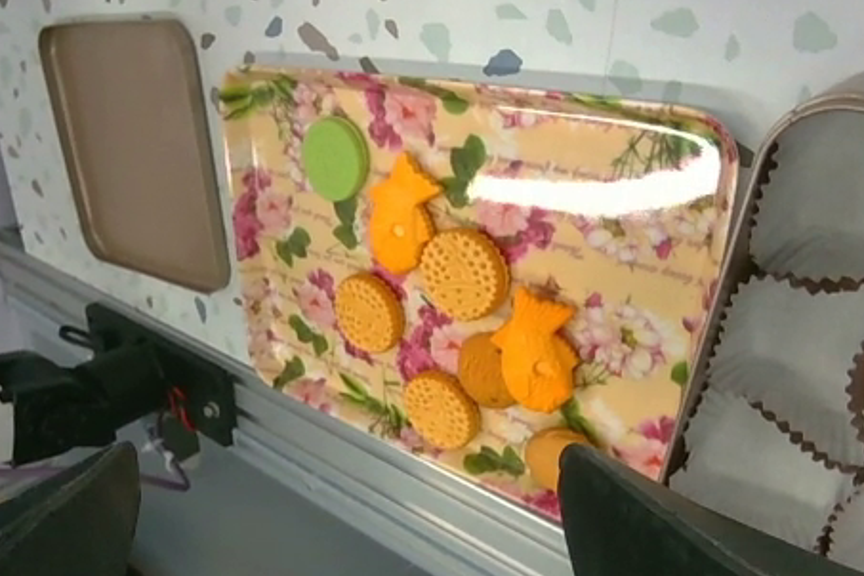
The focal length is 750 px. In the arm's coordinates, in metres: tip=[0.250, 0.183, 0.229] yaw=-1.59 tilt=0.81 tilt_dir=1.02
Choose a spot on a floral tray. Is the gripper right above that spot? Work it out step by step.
Floral tray: pixel (603, 193)
Where the gripper would land: (725, 216)
Gap right in the image ≈ -0.053 m
Gap up in the image ≈ -0.002 m
Image right, in the arm's axes = (cos(yaw), sin(yaw)) = (cos(-1.59), sin(-1.59)) = (-0.019, -1.000)
Image up, in the arm's axes = (-sin(yaw), cos(yaw)) = (1.000, -0.019)
Move = gap right · image right + gap up · image up = -0.053 · (-0.019, -1.000) + (-0.002) · (1.000, -0.019) = (-0.001, 0.053) m
Goal = tip + move = (0.250, 0.183) + (-0.001, 0.053) = (0.249, 0.236) m
Length of the move = √((-0.001)² + 0.053²) = 0.053 m
Lined up (within 0.02 m)? 0.053 ≥ 0.02, so no
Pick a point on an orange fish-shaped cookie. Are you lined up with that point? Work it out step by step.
Orange fish-shaped cookie: pixel (540, 363)
Where the gripper would land: (725, 216)
Gap right in the image ≈ -0.063 m
Gap up in the image ≈ -0.082 m
Image right, in the arm's axes = (cos(yaw), sin(yaw)) = (cos(-1.59), sin(-1.59)) = (-0.019, -1.000)
Image up, in the arm's axes = (-sin(yaw), cos(yaw)) = (1.000, -0.019)
Move = gap right · image right + gap up · image up = -0.063 · (-0.019, -1.000) + (-0.082) · (1.000, -0.019) = (-0.081, 0.065) m
Goal = tip + move = (0.250, 0.183) + (-0.081, 0.065) = (0.169, 0.248) m
Length of the move = √((-0.081)² + 0.065²) = 0.104 m
Lined up (within 0.02 m)? 0.104 ≥ 0.02, so no
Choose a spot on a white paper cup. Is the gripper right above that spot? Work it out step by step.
White paper cup: pixel (748, 473)
Where the gripper would land: (725, 216)
Gap right in the image ≈ 0.033 m
Gap up in the image ≈ -0.106 m
Image right, in the arm's axes = (cos(yaw), sin(yaw)) = (cos(-1.59), sin(-1.59)) = (-0.019, -1.000)
Image up, in the arm's axes = (-sin(yaw), cos(yaw)) = (1.000, -0.019)
Move = gap right · image right + gap up · image up = 0.033 · (-0.019, -1.000) + (-0.106) · (1.000, -0.019) = (-0.107, -0.031) m
Goal = tip + move = (0.250, 0.183) + (-0.107, -0.031) = (0.143, 0.152) m
Length of the move = √((-0.107)² + (-0.031)²) = 0.111 m
Lined up (within 0.02 m)? 0.111 ≥ 0.02, so no
